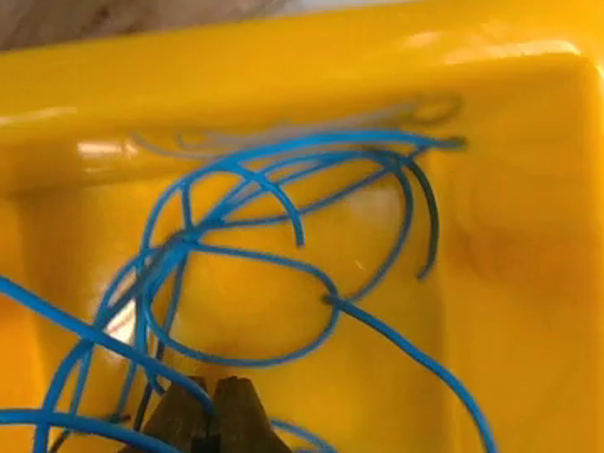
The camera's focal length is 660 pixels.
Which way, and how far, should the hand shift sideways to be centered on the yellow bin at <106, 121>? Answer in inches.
0.4 in left
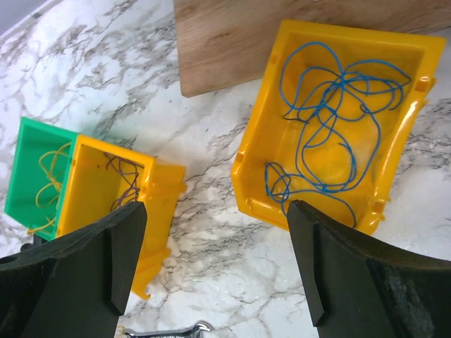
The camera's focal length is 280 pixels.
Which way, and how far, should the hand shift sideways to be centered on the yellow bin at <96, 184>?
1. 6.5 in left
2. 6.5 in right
1
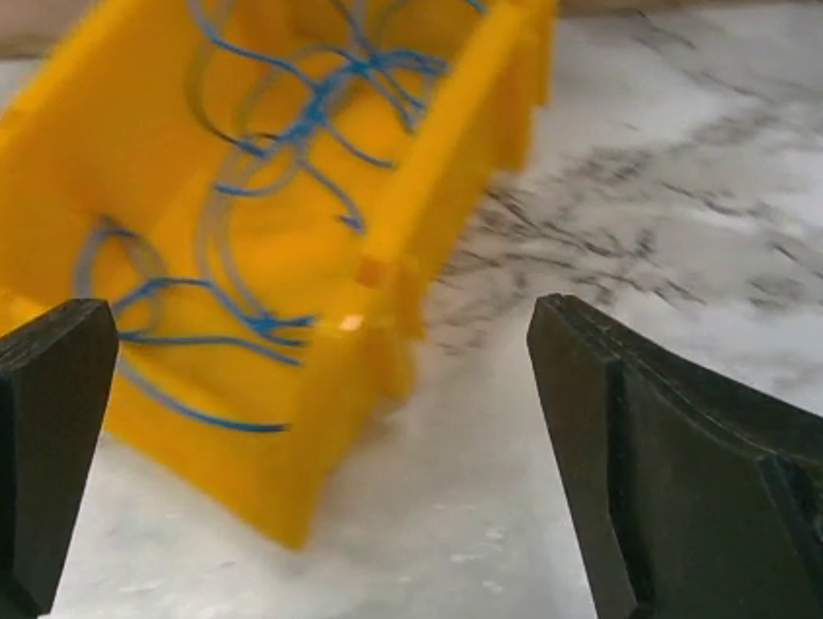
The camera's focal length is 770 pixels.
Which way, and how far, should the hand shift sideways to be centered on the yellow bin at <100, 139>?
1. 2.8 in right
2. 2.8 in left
2
